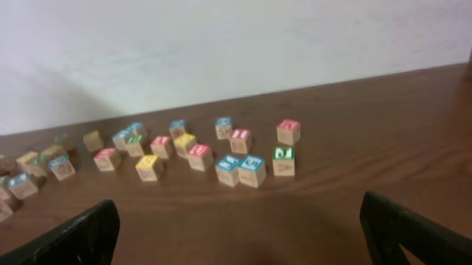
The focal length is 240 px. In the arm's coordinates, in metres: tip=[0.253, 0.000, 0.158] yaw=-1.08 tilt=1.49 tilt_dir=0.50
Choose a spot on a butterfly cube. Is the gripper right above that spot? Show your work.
Butterfly cube: at (226, 165)
Spot straight below the gripper: below the image
Offset right in the image ≈ -0.034 m
Offset up in the image ≈ 0.213 m
Image right, in the arm's axes = (cos(yaw), sin(yaw)) = (cos(-1.08), sin(-1.08)) = (0.471, -0.882)
Image up, in the arm's axes = (-sin(yaw), cos(yaw)) = (0.882, 0.471)
Move = offset right × image right + offset up × image up = -0.034 × (0.471, -0.882) + 0.213 × (0.882, 0.471) = (0.172, 0.130) m
New position = tip + move = (0.253, 0.000) + (0.172, 0.130) = (0.425, 0.130) m
Distance to move = √(0.172² + 0.130²) = 0.216 m
Lined up (within 0.02 m)? 0.216 ≥ 0.02, so no
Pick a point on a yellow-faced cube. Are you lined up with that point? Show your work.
Yellow-faced cube: at (184, 143)
Spot straight below the gripper: below the image
Offset right in the image ≈ -0.110 m
Offset up in the image ≈ 0.288 m
Image right, in the arm's axes = (cos(yaw), sin(yaw)) = (cos(-1.08), sin(-1.08)) = (0.471, -0.882)
Image up, in the arm's axes = (-sin(yaw), cos(yaw)) = (0.882, 0.471)
Move = offset right × image right + offset up × image up = -0.110 × (0.471, -0.882) + 0.288 × (0.882, 0.471) = (0.202, 0.233) m
New position = tip + move = (0.253, 0.000) + (0.202, 0.233) = (0.455, 0.233) m
Distance to move = √(0.202² + 0.233²) = 0.308 m
Lined up (within 0.02 m)? 0.308 ≥ 0.02, so no
